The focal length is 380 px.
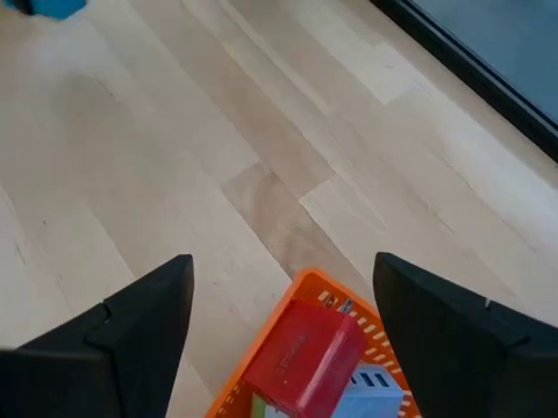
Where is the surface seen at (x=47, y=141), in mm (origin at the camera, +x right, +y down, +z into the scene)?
(-194, -57, 301)

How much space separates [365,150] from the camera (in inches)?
13.88

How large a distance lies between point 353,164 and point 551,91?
1820 mm

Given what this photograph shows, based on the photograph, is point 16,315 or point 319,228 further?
point 319,228

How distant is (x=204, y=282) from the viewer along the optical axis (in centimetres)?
27.6

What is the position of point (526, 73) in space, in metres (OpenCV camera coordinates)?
(1.083, -0.596, 1.729)

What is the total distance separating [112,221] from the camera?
283 millimetres

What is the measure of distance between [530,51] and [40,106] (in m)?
2.108

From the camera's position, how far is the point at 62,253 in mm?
266

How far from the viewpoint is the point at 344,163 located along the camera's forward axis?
1.125 ft

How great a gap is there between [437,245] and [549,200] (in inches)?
5.12

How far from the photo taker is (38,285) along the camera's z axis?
0.254m

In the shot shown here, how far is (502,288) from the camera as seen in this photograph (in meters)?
0.318

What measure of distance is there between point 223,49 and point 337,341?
0.304 meters

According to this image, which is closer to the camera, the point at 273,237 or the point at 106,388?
the point at 106,388

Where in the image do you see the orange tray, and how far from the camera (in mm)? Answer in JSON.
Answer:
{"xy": [314, 295], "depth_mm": 244}

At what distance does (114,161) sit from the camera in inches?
11.97

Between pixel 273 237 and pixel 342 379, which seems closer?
pixel 342 379
